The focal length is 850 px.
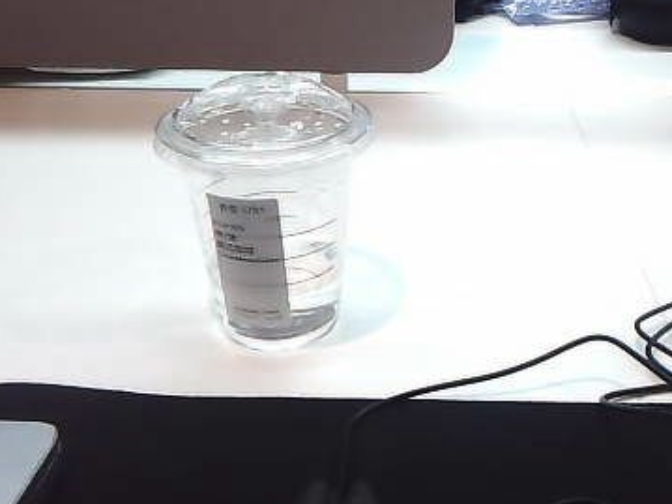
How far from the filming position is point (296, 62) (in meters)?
0.727

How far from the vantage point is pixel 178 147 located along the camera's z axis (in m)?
0.363

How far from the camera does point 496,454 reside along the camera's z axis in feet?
1.112

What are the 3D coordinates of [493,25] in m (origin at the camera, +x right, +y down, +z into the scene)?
(0.178, -0.258, 0.944)

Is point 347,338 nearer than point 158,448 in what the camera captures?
No

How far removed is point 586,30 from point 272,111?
643 millimetres

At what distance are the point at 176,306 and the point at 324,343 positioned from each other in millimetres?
85

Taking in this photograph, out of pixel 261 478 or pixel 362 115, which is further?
pixel 362 115

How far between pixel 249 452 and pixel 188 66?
0.464 meters

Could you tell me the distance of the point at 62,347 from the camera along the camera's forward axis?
425 millimetres

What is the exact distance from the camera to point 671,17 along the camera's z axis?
836mm

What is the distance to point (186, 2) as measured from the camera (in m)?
0.704

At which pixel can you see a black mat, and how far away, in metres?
(373,495), 0.323 metres

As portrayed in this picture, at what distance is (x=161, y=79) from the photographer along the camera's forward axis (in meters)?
0.772

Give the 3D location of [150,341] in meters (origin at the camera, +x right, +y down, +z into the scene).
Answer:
(-0.089, 0.043, 0.427)

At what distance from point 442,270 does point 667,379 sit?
14.1 centimetres

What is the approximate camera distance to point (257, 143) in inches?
14.27

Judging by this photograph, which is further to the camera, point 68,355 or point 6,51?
point 6,51
